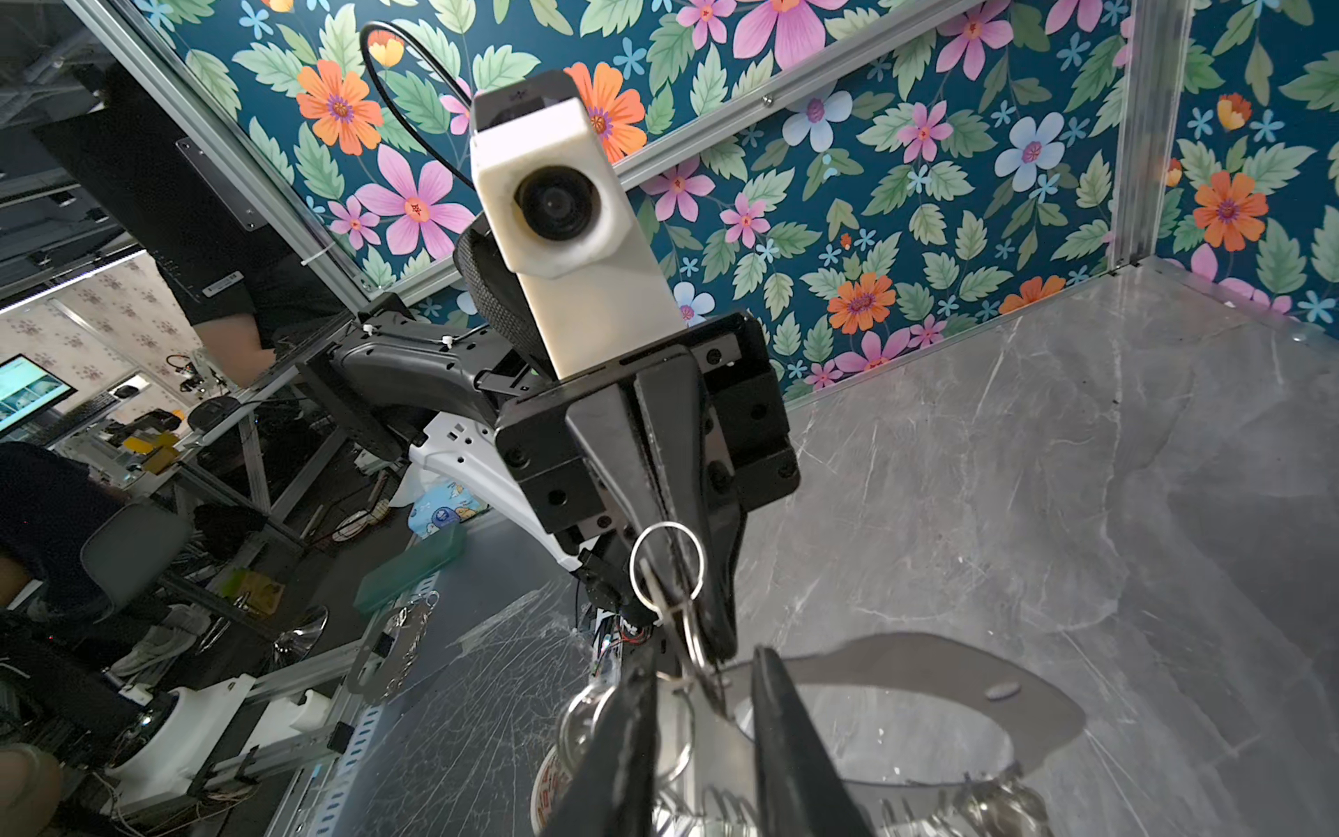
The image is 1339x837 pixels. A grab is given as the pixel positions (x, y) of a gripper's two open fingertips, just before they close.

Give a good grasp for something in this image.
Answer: [[1001, 743], [1075, 691]]

